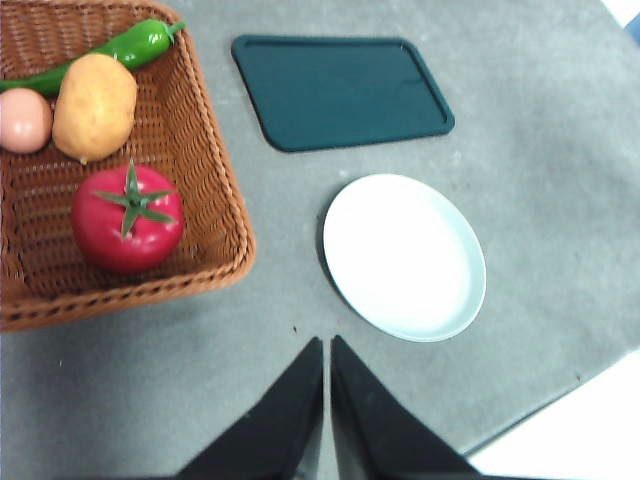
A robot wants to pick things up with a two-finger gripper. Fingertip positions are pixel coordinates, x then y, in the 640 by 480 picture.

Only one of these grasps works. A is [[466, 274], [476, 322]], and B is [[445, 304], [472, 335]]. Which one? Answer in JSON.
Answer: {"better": "B", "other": "finger_hits_object"}

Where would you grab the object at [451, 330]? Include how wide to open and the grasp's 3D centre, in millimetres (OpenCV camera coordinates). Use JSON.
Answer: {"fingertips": [[453, 272], [491, 275]], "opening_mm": 52, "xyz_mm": [161, 37, 503]}

